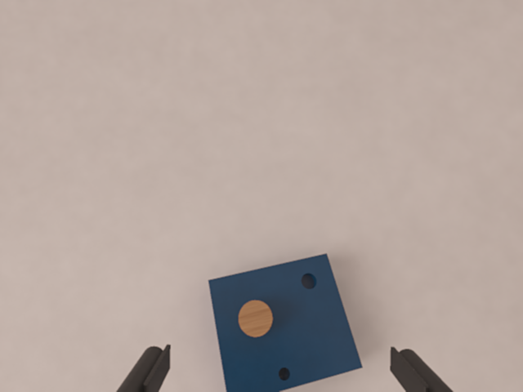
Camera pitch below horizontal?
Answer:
67°
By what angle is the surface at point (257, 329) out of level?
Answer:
0°
